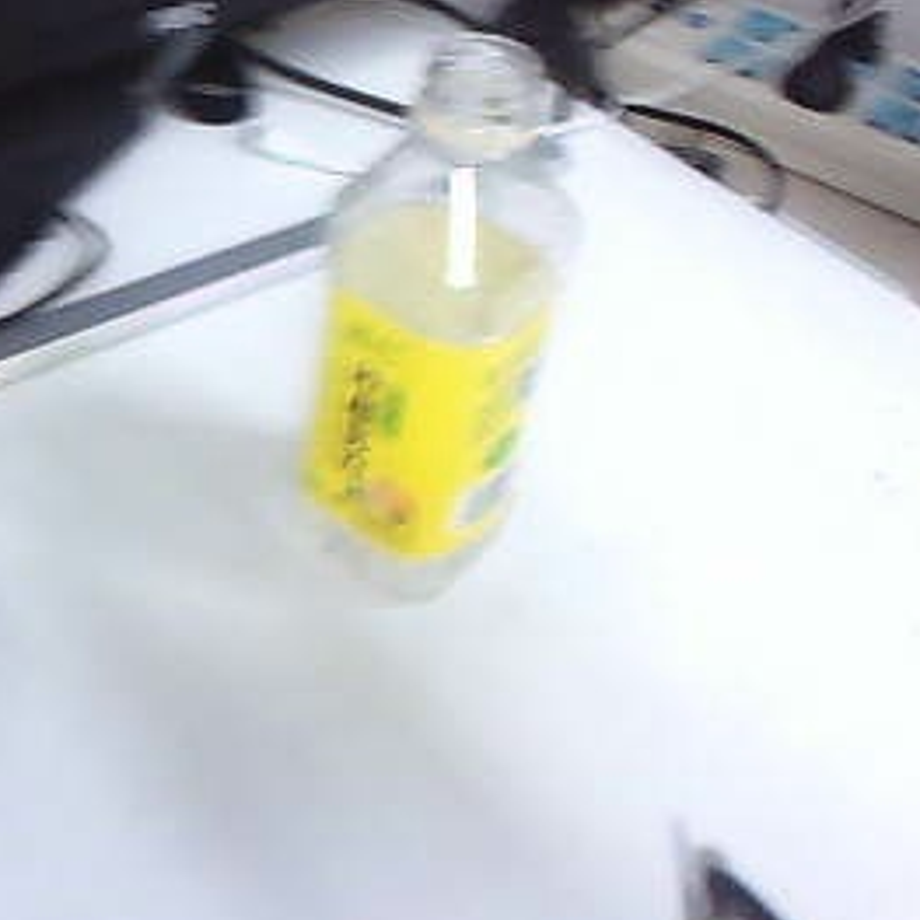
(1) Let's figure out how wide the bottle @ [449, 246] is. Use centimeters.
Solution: It measures about 5.7 cm.
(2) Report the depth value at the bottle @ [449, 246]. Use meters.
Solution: It's roughly 0.404 m from the lens.
